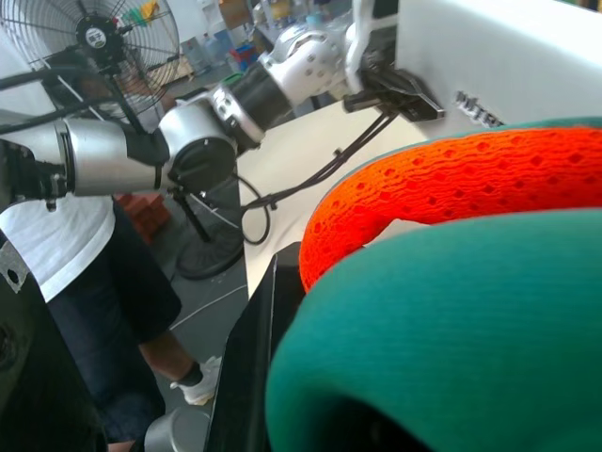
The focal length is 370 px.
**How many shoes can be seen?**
One shoe

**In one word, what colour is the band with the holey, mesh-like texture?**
Orange

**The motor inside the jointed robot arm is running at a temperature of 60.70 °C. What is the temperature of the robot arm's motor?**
60.70 °C

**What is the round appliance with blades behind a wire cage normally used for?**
Blowing air to cool people

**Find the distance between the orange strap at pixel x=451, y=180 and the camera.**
0.056 meters or so.

